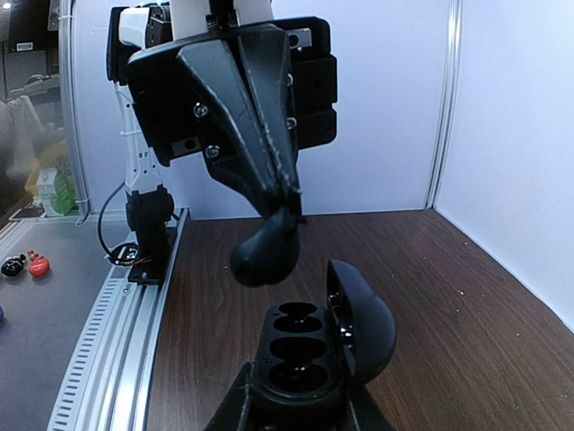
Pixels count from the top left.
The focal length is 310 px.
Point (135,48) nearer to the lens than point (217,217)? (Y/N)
Y
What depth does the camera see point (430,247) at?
0.647 metres
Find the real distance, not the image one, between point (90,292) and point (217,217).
0.399 metres
